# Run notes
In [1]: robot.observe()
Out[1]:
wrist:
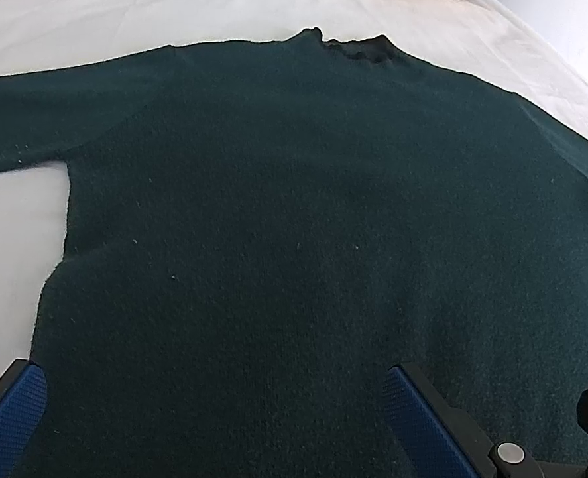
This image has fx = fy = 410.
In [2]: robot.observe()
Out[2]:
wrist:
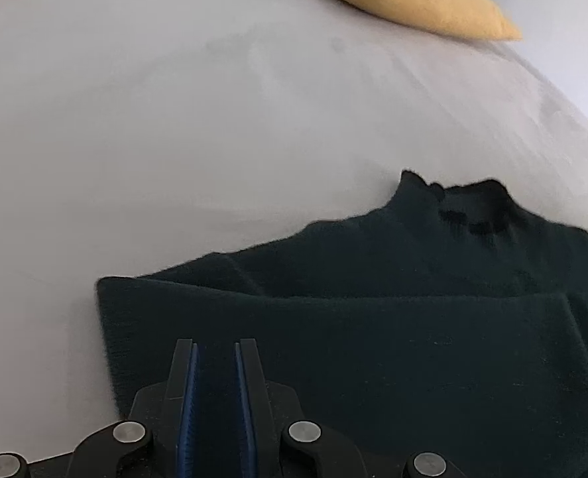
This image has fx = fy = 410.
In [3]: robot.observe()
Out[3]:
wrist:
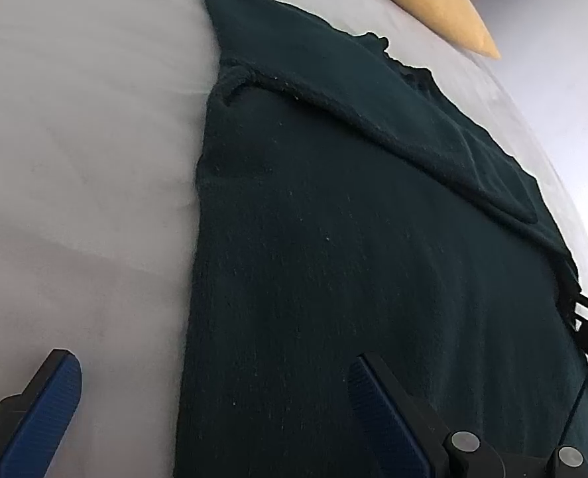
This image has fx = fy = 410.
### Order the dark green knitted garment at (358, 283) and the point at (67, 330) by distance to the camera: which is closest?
point at (67, 330)

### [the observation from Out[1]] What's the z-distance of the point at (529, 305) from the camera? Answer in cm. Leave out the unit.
26.1

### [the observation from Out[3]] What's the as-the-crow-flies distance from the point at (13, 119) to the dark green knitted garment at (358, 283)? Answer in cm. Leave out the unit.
18.7

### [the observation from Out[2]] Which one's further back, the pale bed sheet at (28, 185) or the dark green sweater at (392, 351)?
pale bed sheet

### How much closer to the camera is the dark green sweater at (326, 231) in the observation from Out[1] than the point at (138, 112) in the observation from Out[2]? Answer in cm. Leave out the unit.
4.5

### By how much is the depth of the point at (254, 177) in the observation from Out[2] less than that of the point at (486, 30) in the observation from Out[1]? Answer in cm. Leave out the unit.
42.9

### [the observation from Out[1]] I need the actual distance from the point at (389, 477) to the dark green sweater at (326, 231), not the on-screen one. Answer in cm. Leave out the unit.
15.2

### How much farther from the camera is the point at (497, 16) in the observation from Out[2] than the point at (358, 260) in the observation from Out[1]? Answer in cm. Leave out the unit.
47.1

